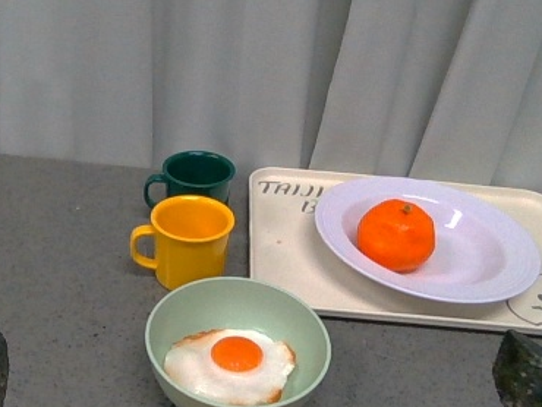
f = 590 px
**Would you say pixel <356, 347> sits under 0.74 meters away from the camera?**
Yes.

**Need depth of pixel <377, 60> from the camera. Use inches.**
27 inches.

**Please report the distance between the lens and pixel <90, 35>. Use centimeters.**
67 centimeters.

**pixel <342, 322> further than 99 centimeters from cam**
No.

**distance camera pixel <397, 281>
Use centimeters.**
57 centimeters.

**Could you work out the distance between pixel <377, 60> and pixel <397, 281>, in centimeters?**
26 centimeters.

